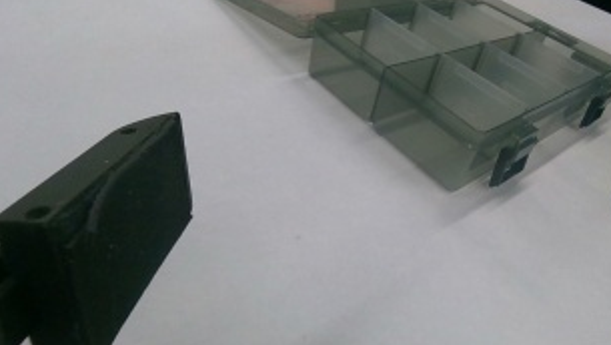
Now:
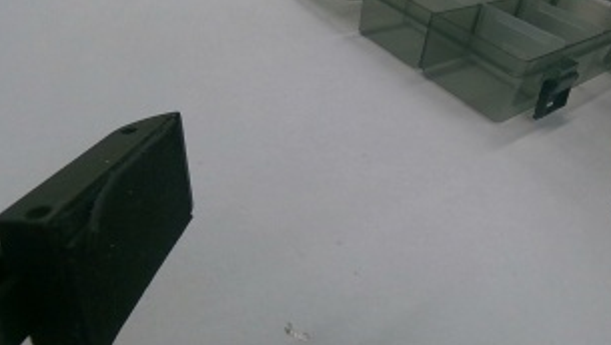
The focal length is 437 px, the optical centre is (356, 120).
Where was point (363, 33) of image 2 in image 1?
[313, 75]
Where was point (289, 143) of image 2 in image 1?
[212, 220]
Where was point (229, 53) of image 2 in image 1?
[156, 97]
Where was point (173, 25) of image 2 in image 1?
[94, 59]
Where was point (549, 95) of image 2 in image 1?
[507, 162]
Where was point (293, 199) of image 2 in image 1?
[207, 300]
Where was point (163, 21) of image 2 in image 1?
[83, 53]
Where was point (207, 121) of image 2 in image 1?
hidden
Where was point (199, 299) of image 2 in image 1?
out of view
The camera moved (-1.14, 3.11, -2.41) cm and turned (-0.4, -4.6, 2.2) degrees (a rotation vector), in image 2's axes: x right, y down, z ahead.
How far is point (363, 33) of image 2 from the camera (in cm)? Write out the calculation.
In image 1: (313, 75)
Lens distortion: small
Corrected for the turn = (313, 75) rotated by (0.4, 4.6, -2.2) degrees = (346, 73)
Shift in y = 73 - 33 = 40 px
Pixels from centre = 73 - 120 = -47 px
Depth = (focal length · move down - pixels from centre · move ahead) / shift = (437 · 3.11 - (-47) · (-2.41)) / 40 = (1359.07 - 113.27) / 40 = 1245.8 / 40 = 31.1 cm
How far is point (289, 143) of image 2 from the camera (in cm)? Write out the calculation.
In image 1: (212, 220)
Lens distortion: small
Corrected for the turn = (212, 220) rotated by (0.4, 4.6, -2.2) degrees = (254, 219)
Shift in y = 219 - 143 = 76 px
Pixels from centre = 219 - 120 = 99 px
Depth = (focal length · move down - pixels from centre · move ahead) / shift = (437 · 3.11 - 99 · (-2.41)) / 76 = (1359.07 - (-238.59)) / 76 = 1597.66 / 76 = 21.0 cm
